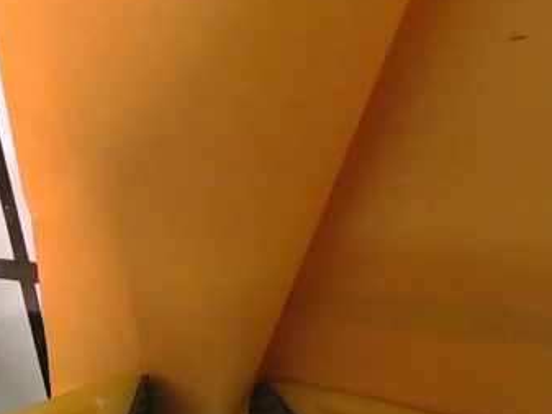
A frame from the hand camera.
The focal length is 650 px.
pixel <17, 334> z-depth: 11.6 cm
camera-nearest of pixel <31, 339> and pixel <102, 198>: pixel <102, 198>
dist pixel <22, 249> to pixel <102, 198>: 2.9 cm
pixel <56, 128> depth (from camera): 8.9 cm
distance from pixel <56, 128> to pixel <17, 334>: 4.7 cm
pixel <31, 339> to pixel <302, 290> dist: 6.0 cm
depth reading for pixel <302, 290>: 8.1 cm
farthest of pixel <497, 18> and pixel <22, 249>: pixel <22, 249>
